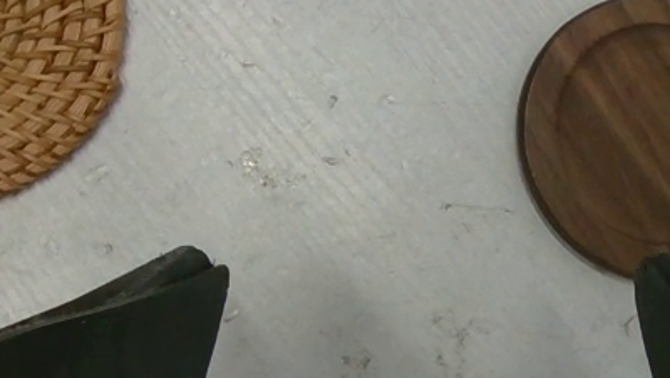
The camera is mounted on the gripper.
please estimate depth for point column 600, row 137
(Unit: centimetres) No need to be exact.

21 centimetres

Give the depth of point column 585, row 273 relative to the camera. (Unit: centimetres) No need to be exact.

21 centimetres

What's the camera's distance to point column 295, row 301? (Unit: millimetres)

207 millimetres

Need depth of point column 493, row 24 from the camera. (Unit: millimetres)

219 millimetres

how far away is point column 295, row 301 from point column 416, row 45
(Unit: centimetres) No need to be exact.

8 centimetres

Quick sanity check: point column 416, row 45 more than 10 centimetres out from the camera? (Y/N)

Y

